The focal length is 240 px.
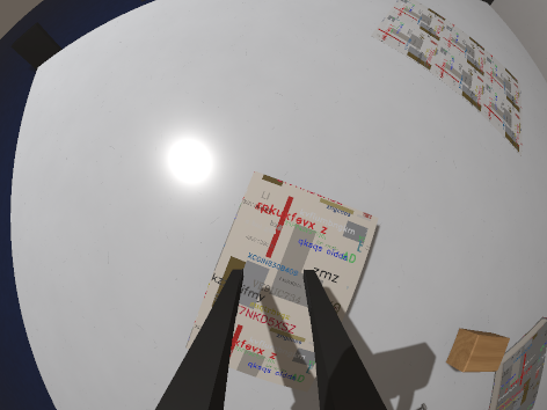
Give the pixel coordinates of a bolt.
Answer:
(423, 407)

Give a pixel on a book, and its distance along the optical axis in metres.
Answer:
(274, 266), 0.194 metres

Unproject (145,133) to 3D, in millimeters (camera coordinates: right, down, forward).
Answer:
(-140, -78, 233)

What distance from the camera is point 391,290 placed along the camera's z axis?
0.202m

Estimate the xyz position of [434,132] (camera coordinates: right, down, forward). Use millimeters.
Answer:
(188, -84, 232)

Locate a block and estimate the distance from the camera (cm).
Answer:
(478,351), 15.3 cm

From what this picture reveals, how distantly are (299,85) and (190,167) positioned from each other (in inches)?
5.72

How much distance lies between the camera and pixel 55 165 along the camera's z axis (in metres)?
0.229

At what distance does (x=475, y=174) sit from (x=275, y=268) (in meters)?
0.263

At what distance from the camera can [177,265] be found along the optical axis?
20.7 centimetres

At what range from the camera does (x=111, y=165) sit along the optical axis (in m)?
0.227

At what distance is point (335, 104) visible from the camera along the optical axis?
0.237 metres

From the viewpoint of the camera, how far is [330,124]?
9.15 inches

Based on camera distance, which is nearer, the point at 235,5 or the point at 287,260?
the point at 287,260

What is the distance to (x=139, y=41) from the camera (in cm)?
26.4

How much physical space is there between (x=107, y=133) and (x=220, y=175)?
16.1 centimetres

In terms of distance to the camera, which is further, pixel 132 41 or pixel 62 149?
pixel 132 41

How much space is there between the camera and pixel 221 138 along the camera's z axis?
0.755 feet

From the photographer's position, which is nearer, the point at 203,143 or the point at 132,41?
the point at 203,143

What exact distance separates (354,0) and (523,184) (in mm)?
387
